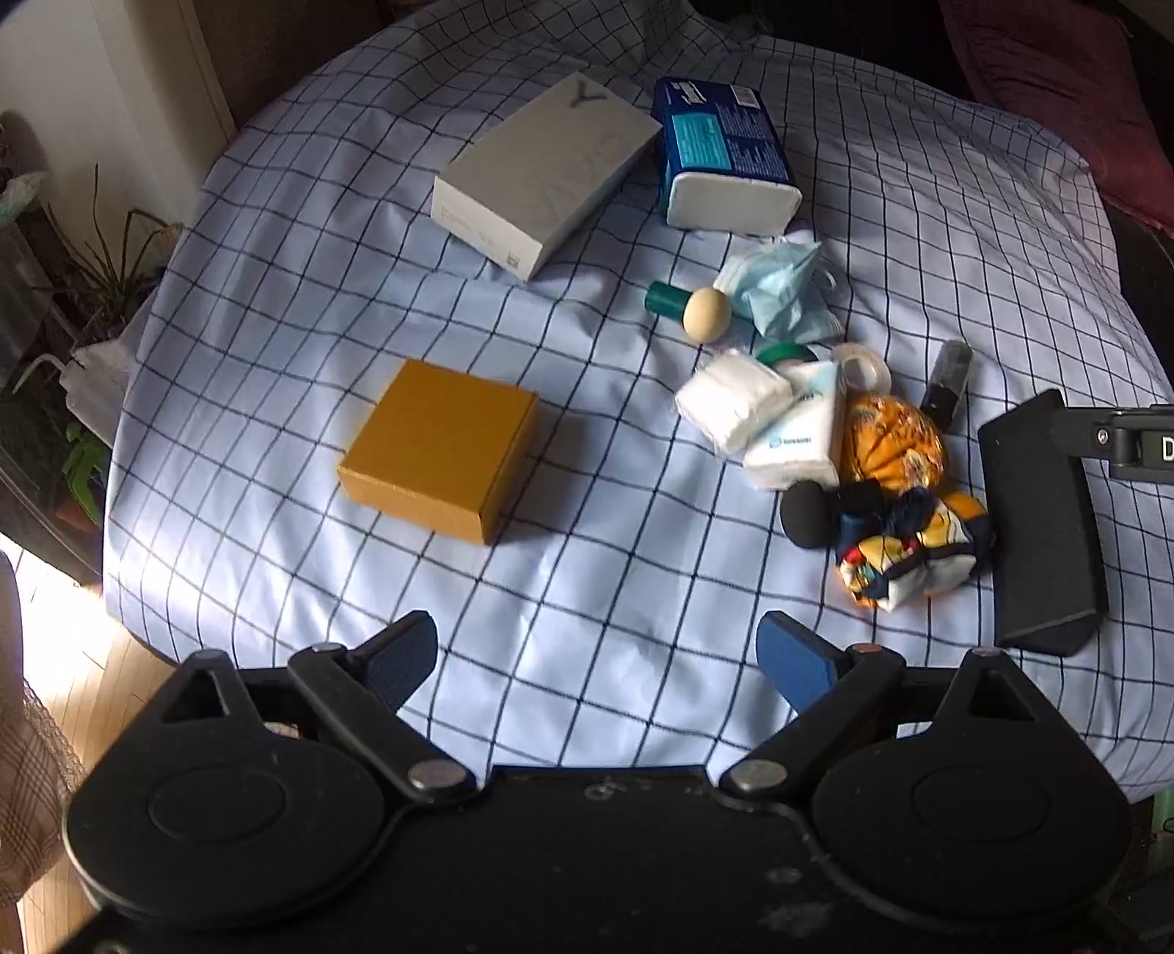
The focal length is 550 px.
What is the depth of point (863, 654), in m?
0.095
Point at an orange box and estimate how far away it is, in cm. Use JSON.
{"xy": [439, 450], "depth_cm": 27.1}
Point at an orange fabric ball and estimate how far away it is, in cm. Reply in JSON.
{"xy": [891, 444], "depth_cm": 28.0}
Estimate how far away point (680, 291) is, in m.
0.350
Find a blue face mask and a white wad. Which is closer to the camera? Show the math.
Blue face mask: at (781, 290), depth ≈ 33.4 cm
White wad: at (729, 400), depth ≈ 29.1 cm
Comparison: 29.1 < 33.4
Answer: white wad
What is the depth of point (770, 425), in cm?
29.3
